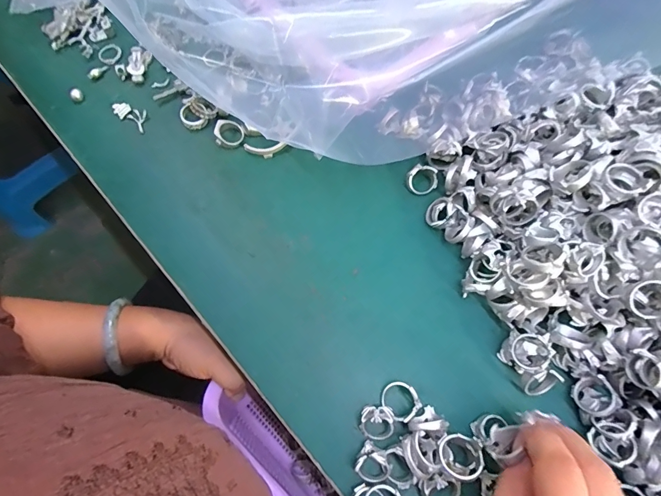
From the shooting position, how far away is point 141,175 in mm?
304

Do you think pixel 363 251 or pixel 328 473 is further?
pixel 363 251

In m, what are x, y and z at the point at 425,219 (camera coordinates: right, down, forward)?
(0.076, -0.023, 0.312)

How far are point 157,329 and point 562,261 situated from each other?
1.026ft

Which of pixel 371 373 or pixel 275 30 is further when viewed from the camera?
pixel 371 373

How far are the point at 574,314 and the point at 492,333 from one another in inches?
2.15

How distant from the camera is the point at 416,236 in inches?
12.17

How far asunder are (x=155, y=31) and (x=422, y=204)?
28.6 cm

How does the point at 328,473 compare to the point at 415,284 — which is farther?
the point at 415,284

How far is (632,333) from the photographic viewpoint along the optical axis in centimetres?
25.9

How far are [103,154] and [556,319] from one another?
1.219 feet

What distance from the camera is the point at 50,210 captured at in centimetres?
91.1

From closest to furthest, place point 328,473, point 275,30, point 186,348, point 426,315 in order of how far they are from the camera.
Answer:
point 275,30
point 328,473
point 426,315
point 186,348

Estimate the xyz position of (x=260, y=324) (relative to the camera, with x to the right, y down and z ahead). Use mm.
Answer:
(-52, 56, 281)

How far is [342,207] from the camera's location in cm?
31.3

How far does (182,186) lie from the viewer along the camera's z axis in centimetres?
30.3

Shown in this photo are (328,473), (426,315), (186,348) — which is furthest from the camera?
(186,348)

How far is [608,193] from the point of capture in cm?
25.7

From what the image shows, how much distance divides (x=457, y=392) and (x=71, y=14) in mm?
443

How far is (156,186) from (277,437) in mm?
276

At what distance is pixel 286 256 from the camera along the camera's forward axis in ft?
0.97

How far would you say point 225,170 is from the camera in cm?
31.4

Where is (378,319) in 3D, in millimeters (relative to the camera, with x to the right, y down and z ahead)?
(35, 53, 286)
